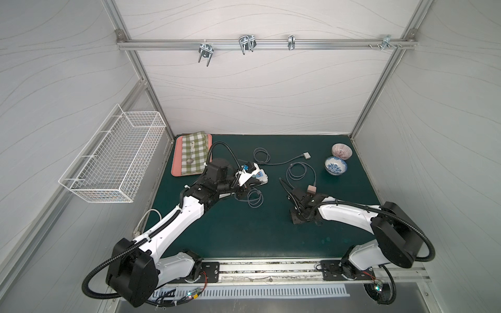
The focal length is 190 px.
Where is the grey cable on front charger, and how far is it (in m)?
(255, 196), 0.956 m
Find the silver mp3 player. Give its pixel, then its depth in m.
(307, 156), 1.118 m
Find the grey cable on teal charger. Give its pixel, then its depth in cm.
(261, 155), 111.7 cm
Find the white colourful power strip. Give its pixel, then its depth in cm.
(261, 175), 101.5 cm
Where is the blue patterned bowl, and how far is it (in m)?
(335, 166), 1.072 m
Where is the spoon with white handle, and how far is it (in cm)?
(190, 160), 109.2 cm
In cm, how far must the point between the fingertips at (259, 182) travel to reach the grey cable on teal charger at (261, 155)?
37.6
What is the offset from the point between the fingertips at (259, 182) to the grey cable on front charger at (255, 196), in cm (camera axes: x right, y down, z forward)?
-1.6, 10.2, 19.9
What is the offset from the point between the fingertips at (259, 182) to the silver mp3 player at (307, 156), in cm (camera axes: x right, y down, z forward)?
28.9, -9.9, 36.2
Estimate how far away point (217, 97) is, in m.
1.080
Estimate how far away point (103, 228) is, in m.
0.701
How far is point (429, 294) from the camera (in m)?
0.709
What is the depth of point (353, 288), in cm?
72.3
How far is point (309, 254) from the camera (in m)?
0.798
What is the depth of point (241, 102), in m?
1.133
